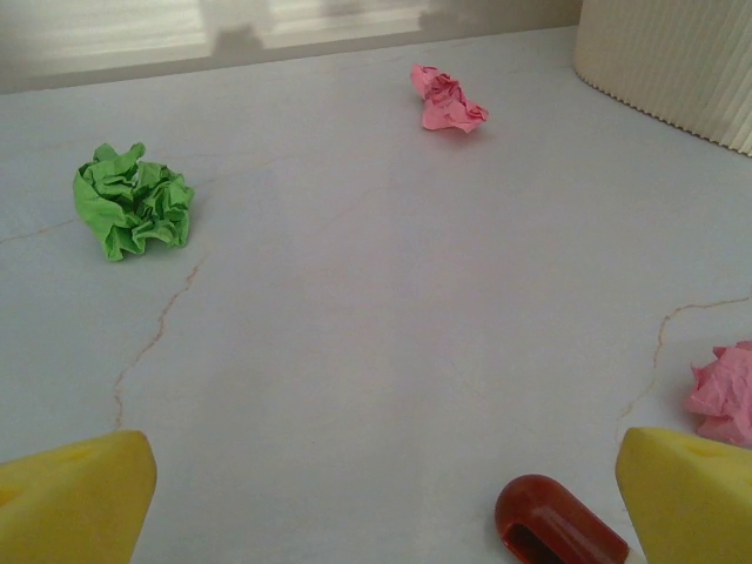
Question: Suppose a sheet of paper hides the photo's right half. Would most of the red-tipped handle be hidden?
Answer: Yes

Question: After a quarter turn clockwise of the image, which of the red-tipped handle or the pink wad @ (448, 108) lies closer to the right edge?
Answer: The pink wad

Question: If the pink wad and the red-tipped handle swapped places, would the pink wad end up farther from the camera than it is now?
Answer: No

